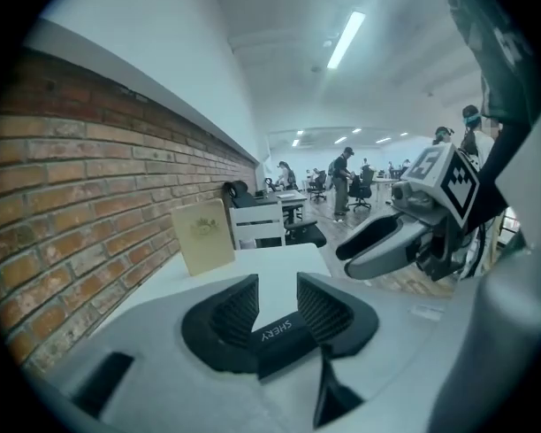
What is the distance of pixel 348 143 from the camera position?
3.976 meters

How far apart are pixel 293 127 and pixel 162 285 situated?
3.255 meters

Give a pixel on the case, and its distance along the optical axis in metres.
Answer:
[282,329], 0.162 metres

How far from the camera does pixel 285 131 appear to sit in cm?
267.2

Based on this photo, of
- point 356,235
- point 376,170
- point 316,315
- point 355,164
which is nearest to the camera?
point 316,315

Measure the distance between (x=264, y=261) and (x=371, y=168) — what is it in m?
3.819

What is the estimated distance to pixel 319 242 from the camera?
1043 mm

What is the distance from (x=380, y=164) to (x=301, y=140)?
9.949 ft

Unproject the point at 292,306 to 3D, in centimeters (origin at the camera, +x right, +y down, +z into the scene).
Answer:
(4.6, 19.6, 25.8)

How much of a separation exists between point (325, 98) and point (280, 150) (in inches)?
90.87

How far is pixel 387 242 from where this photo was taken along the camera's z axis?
118 mm

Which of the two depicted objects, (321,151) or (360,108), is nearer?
(360,108)

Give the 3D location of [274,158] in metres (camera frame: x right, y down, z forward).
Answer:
(0.134, -1.999, 4.398)

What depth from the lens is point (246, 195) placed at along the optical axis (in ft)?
4.414

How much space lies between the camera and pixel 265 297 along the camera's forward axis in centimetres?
29.4

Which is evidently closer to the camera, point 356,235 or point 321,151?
point 356,235

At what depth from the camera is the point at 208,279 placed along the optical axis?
0.369 meters

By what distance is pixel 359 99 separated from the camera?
7.028 feet
